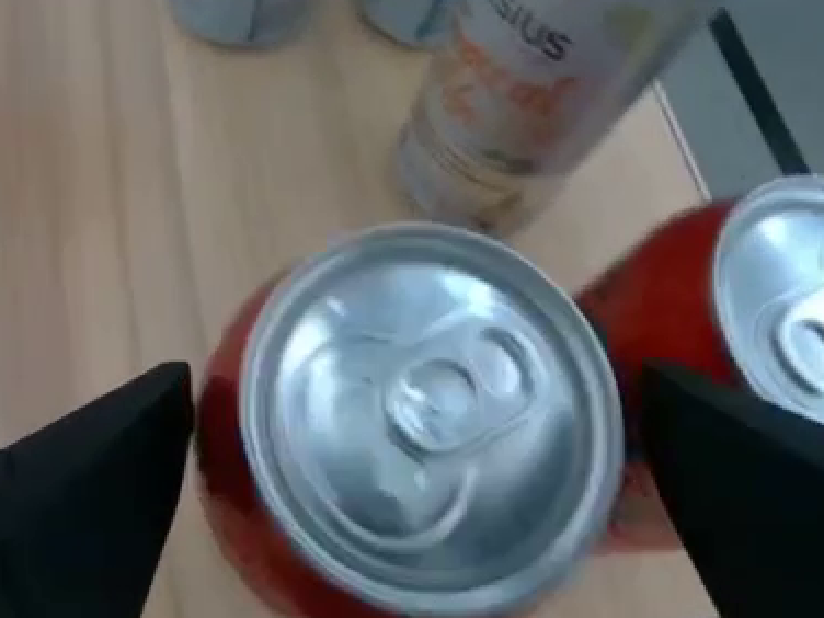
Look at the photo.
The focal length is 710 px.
Q: Quick one: fingertip distance to the red can at column 415, row 424?
A: 16 millimeters
